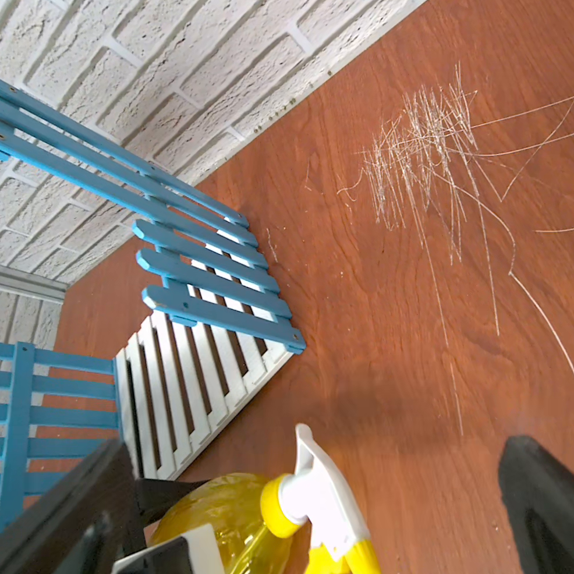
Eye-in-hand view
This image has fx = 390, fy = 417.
**Question:** how much the gripper must go left-right, up-down and front-back for touching the yellow bottle? Use cm.
**Answer:** 6.5 cm to the left, 20.0 cm down, 9.8 cm forward.

